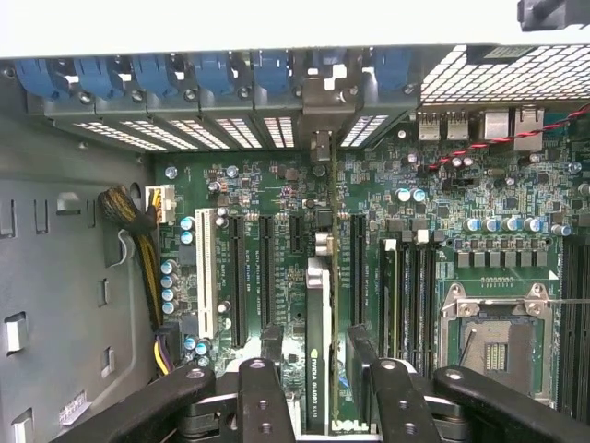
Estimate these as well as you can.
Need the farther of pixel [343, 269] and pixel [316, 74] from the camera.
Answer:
pixel [343, 269]
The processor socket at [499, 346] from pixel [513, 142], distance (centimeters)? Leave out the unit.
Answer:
13.8
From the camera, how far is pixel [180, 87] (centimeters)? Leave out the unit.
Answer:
13.4
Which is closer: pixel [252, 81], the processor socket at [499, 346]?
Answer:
pixel [252, 81]
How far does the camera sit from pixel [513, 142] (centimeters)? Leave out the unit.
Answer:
21.3
